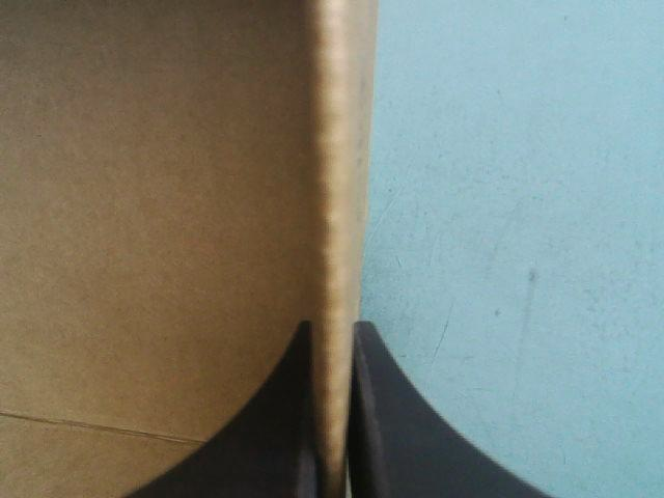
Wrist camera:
Between the spot at pixel (408, 458) and the spot at pixel (480, 239), which is nearer the lens?
the spot at pixel (408, 458)

Distance from camera to the spot at pixel (648, 137): does it exceed 900 millimeters? (Y/N)
N

The spot at pixel (556, 367): less than 200 millimeters from camera? (Y/N)
N

Less than 700 millimeters between the lens and the spot at pixel (632, 142)? (Y/N)
Y

Let me check the distance from the spot at pixel (556, 367) to the spot at pixel (408, 458). Roughly is fine.
330 millimeters

